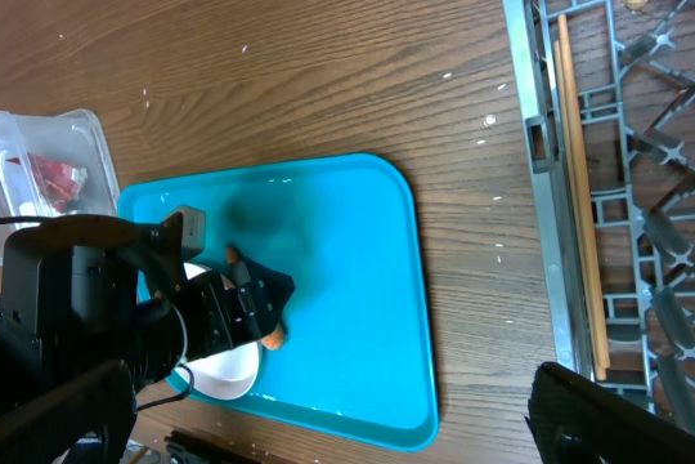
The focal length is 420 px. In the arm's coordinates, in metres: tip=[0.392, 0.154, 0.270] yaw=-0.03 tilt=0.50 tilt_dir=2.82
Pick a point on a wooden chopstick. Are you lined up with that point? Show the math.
Wooden chopstick: at (575, 150)
Where the gripper would land: (496, 186)
Offset right in the image ≈ 0.050 m
Offset up in the image ≈ 0.035 m
Image right, in the arm's axes = (cos(yaw), sin(yaw)) = (cos(-0.03), sin(-0.03)) = (1.000, -0.030)
Image up, in the arm's axes = (-sin(yaw), cos(yaw)) = (0.030, 1.000)
Move = offset right · image right + offset up · image up = 0.050 · (1.000, -0.030) + 0.035 · (0.030, 1.000) = (0.051, 0.034) m
New position = tip + move = (0.392, 0.154) + (0.051, 0.034) = (0.443, 0.188) m
Distance to move = √(0.051² + 0.034²) = 0.061 m
Lined up (within 0.02 m)? 0.061 ≥ 0.02, so no
